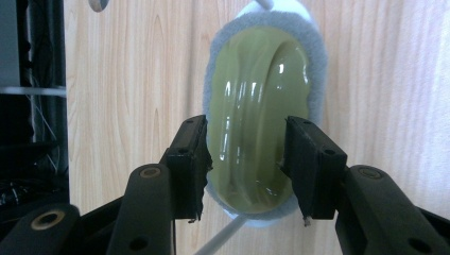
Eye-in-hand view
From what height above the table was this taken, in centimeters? 18.2 cm
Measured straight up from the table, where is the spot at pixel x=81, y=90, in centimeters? 0.0 cm
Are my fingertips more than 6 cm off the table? yes
